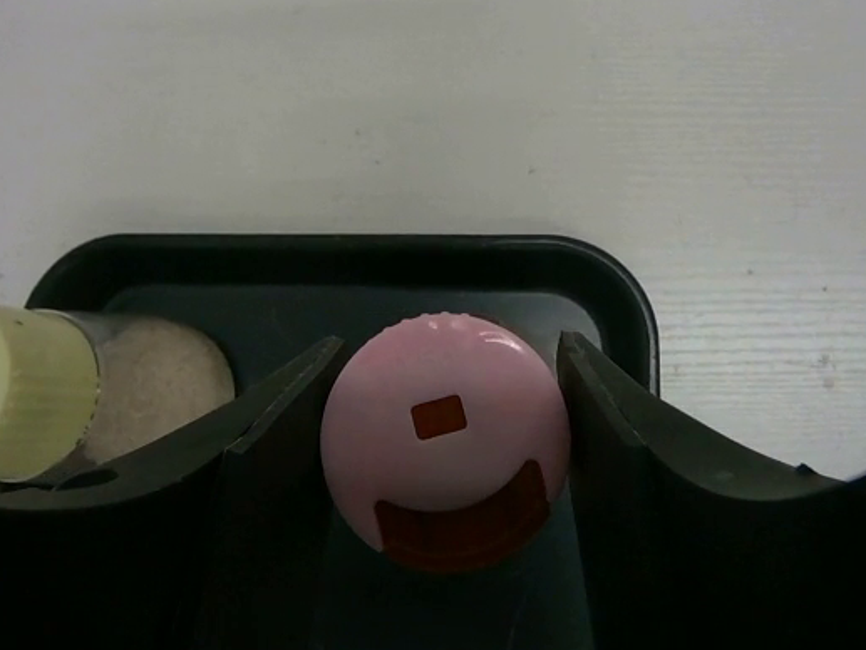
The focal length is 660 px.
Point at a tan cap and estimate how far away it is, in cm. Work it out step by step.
Location: (15, 369)
Edge pixels: (17, 309), (17, 478)
Span in the image = 478 - 309 = 169 px
True span ~ 4.4 cm
Distance from the camera = focal length * true span / span in the image = 660 * 4.4 / 169 = 17.2 cm
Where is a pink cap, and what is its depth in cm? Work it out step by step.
Location: (444, 434)
Edge pixels: (389, 554), (501, 329)
Span in the image = sqrt((501 - 389)**2 + (554 - 329)**2) = 251 px
True span ~ 4.5 cm
Distance from the camera = focal length * true span / span in the image = 660 * 4.5 / 251 = 11.8 cm
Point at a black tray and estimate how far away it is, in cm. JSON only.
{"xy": [262, 294], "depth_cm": 26.8}
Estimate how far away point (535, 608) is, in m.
0.231
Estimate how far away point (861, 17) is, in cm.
27.2
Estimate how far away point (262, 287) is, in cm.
26.8
